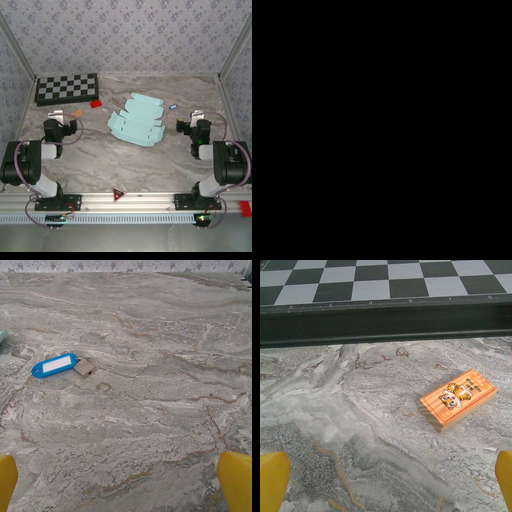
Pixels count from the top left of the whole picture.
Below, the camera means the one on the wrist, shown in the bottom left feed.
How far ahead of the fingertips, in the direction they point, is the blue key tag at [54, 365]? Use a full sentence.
Projected onto the approach axis, the distance from the fingertips to the blue key tag at [54, 365] comes to 13.0 cm.
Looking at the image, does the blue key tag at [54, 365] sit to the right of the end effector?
Nope.
